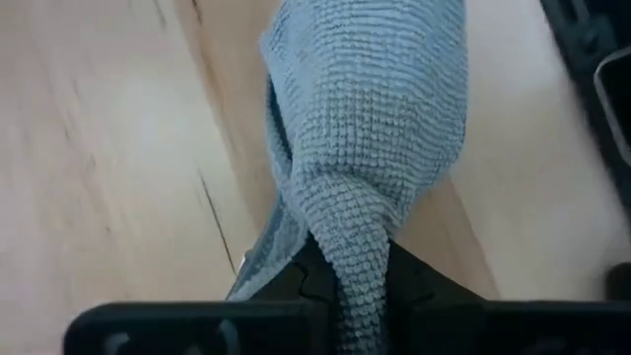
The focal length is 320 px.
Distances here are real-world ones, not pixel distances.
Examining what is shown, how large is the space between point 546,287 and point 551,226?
0.023 metres

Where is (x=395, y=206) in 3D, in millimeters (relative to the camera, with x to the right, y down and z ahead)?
(22, 7, 90)

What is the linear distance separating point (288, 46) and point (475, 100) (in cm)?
7.3

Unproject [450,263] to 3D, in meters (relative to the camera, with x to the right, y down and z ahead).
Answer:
(0.048, 0.030, 0.116)

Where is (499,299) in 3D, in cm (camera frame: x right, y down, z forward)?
(6.8, 4.5, 11.8)

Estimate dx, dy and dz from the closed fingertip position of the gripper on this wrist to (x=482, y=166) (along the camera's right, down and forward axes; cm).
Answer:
(5.1, -2.4, 0.9)

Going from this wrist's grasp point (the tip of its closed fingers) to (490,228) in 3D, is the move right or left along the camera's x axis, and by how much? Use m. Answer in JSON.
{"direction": "right", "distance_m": 0.054}

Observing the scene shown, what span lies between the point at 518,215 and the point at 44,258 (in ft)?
0.539

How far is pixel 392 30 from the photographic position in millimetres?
87

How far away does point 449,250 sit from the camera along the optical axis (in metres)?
0.116

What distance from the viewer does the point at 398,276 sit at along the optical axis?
6.7 cm

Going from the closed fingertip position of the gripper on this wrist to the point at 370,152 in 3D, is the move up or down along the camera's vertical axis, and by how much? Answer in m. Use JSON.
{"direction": "up", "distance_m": 0.026}

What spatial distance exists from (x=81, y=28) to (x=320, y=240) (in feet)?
0.344

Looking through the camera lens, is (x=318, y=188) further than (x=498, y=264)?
No

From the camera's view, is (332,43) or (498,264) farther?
(498,264)

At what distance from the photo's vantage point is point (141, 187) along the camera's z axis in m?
0.103

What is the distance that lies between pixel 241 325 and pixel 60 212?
0.100m

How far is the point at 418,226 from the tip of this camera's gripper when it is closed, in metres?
0.027

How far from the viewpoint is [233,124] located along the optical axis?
0.354ft

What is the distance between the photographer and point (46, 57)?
103 mm

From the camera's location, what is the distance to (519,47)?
0.400 feet

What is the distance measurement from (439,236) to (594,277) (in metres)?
0.067

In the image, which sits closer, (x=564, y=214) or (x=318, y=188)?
(x=318, y=188)

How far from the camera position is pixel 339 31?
0.087m

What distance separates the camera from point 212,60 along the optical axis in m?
0.109
